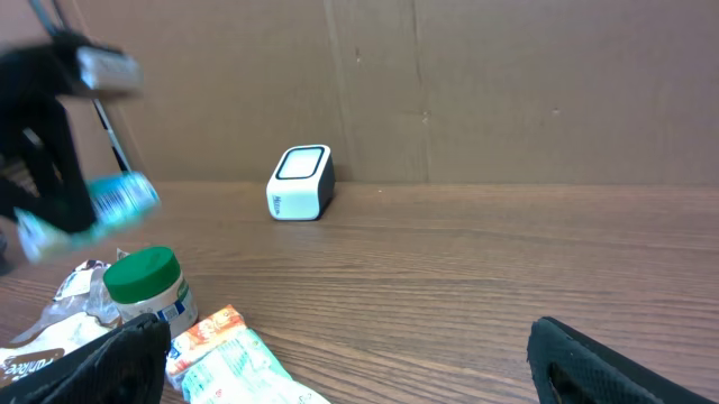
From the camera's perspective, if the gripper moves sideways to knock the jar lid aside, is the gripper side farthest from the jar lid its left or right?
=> right
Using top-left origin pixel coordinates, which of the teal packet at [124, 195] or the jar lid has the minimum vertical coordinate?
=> the teal packet
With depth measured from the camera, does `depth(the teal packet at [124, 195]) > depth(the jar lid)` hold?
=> no
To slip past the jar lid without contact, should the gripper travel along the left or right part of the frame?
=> right
